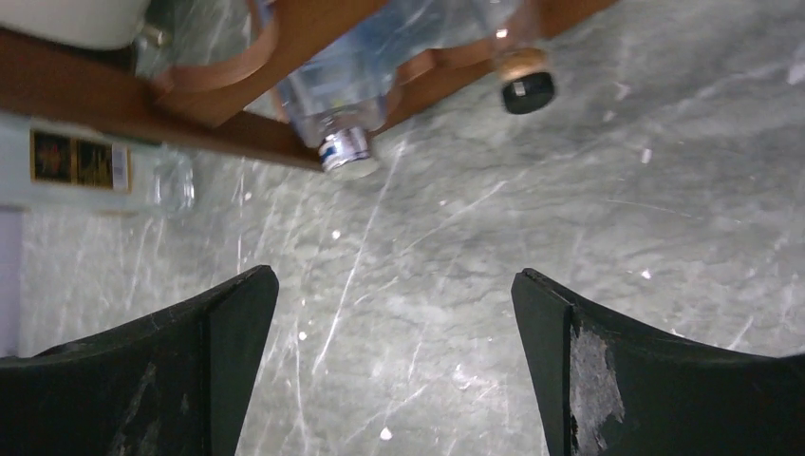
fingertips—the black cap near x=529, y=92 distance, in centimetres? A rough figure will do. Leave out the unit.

13

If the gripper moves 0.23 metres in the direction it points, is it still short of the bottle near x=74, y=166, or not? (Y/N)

N.

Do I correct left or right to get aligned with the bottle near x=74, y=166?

left

